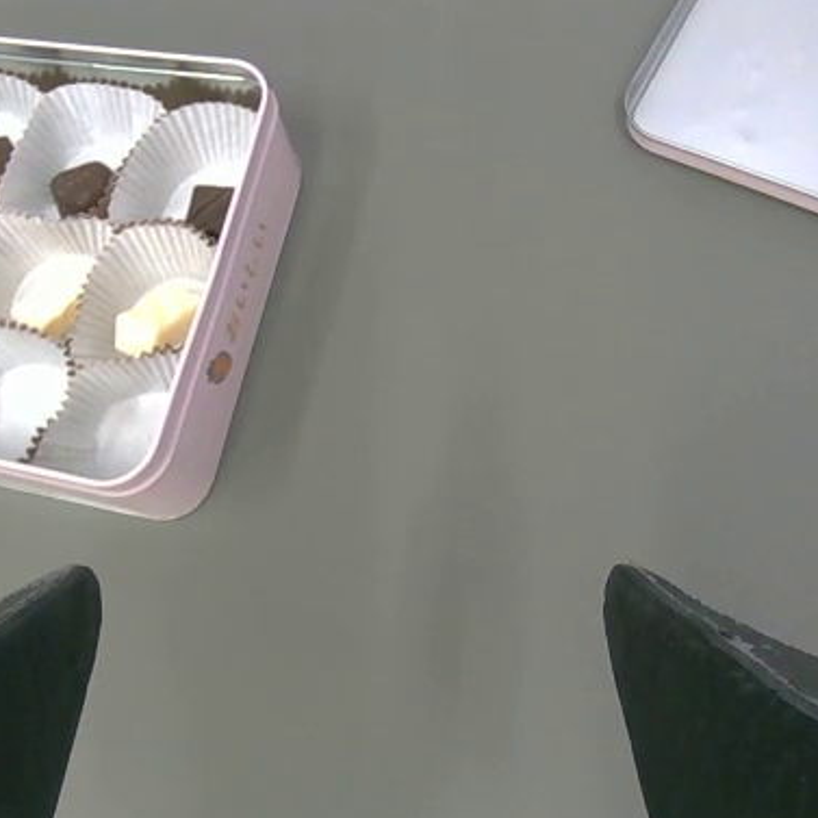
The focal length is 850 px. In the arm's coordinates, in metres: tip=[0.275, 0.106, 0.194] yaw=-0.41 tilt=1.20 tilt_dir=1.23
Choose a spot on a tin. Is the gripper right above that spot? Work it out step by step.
Tin: at (218, 356)
Where the gripper would land: (436, 674)
Offset right in the image ≈ -0.080 m
Offset up in the image ≈ 0.119 m
Image right, in the arm's axes = (cos(yaw), sin(yaw)) = (cos(-0.41), sin(-0.41)) = (0.917, -0.399)
Image up, in the arm's axes = (-sin(yaw), cos(yaw)) = (0.399, 0.917)
Move = offset right * image right + offset up * image up = -0.080 * (0.917, -0.399) + 0.119 * (0.399, 0.917) = (-0.026, 0.141) m
New position = tip + move = (0.275, 0.106) + (-0.026, 0.141) = (0.249, 0.247) m
Distance to move = sqrt((-0.026)^2 + 0.141^2) = 0.143 m
Lined up (within 0.02 m)? 0.143 >= 0.02, so no
